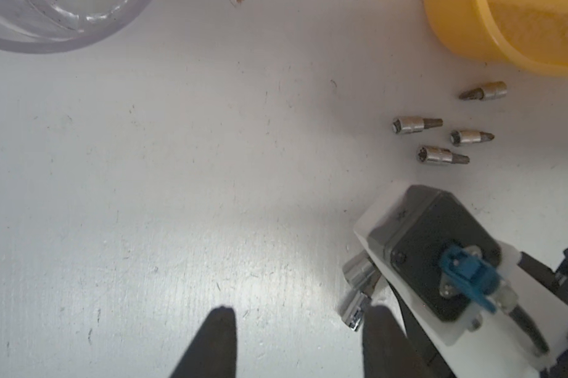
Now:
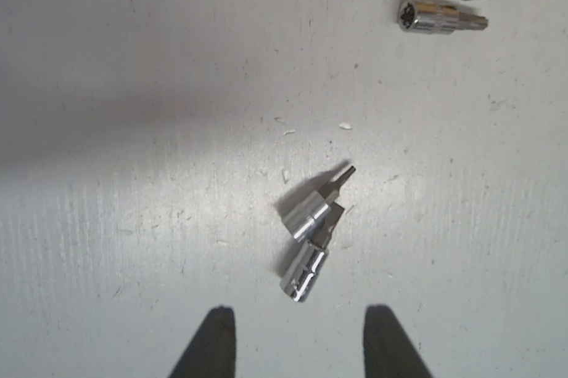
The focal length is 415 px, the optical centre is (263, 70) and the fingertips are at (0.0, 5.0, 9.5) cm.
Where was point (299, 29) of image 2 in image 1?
[360, 159]
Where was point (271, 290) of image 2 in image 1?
[336, 323]
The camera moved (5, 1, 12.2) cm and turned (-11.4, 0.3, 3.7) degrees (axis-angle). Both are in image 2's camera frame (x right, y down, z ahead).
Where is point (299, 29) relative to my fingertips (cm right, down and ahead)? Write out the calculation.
Match in image 1: (360, 159)
Lens distortion: small
Without the rotation = (360, 159) rotated by (11.4, -0.3, -3.7) degrees = (359, 69)
Parallax in x = 359 - 299 = 60 px
Pixels from centre = 359 - 263 = 96 px
Depth = (focal length * move right - pixels from centre * move ahead) / parallax = (415 * 5 - 96 * 12.2) / 60 = (2075 - 1171.2) / 60 = 903.8 / 60 = 15.1 cm
Right of the camera = (x - centre x) * depth / focal length = (299 - 263) * 15.1 / 415 = 1.3 cm
Down from the camera = (y - centre y) * depth / focal length = (29 - 70) * 15.1 / 415 = -1.5 cm
Offset = (right, down, depth) - fingertips = (1.3, -1.5, 15.1) - (0.0, 5.0, 9.5) = (1.3, -6.5, 5.6) cm
Would the fingertips close on that exact spot? no
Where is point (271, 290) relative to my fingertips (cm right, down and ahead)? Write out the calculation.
Match in image 1: (336, 323)
Lens distortion: small, but non-square pixels can throw off triangulation
Depth ~ 16.9 cm
Right of the camera ~ 0.3 cm
Down from the camera ~ 8.4 cm
Offset = (right, down, depth) - fingertips = (0.3, 8.4, 16.9) - (0.0, 5.0, 9.5) = (0.3, 3.4, 7.4) cm
Would the fingertips close on that exact spot? no
